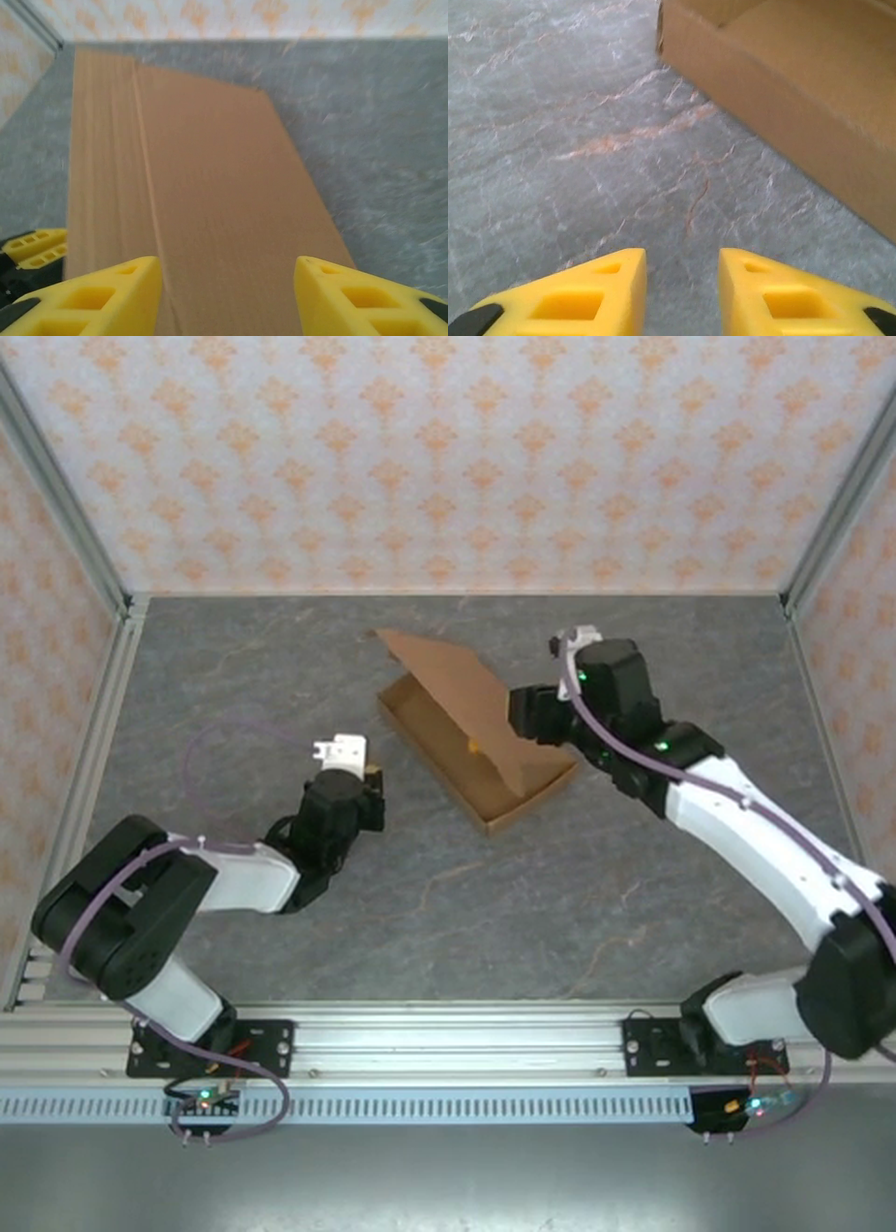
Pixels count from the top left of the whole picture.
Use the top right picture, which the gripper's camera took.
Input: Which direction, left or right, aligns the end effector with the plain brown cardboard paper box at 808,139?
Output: right
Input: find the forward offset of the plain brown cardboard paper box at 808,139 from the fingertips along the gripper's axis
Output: about 8.4 cm
